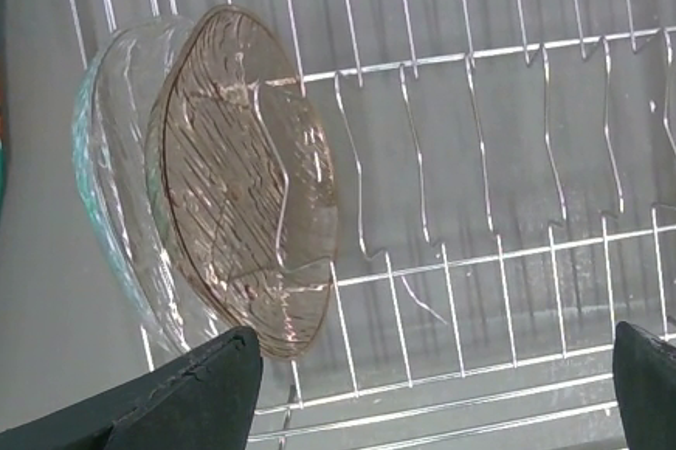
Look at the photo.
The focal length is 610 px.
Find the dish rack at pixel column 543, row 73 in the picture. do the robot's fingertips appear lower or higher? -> lower
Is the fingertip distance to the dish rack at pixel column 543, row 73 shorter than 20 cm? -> no
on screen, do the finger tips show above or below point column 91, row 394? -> above
